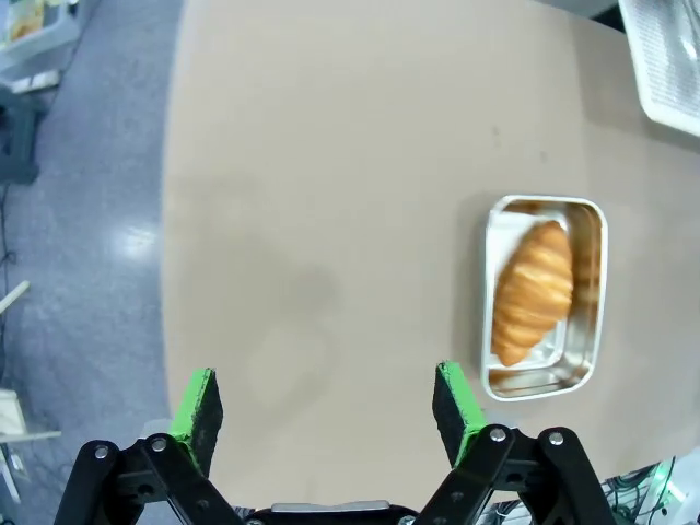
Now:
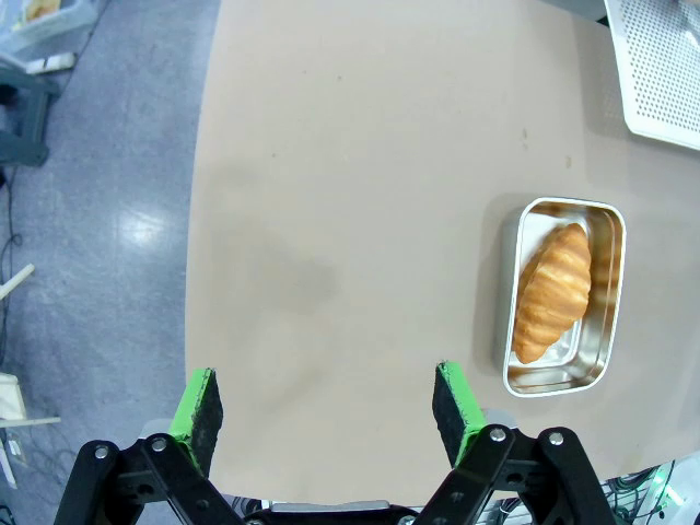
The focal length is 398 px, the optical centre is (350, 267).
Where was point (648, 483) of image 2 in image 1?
[648, 481]
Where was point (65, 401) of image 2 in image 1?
[65, 415]
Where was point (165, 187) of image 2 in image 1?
[154, 200]
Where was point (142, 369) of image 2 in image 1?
[140, 381]
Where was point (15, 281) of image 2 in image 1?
[11, 298]
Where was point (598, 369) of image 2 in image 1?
[584, 370]
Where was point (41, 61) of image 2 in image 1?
[26, 80]
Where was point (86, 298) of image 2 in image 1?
[82, 313]
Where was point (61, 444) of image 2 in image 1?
[63, 457]
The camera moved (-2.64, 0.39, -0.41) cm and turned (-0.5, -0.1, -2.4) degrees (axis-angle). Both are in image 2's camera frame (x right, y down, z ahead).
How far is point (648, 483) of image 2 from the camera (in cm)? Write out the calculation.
In image 1: (648, 481)
Lens distortion: too large to triangulate
Depth by eye ~ 57.5 cm
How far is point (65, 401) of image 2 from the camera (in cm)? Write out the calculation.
In image 1: (65, 415)
Lens distortion: too large to triangulate
Depth by eye ~ 128.1 cm
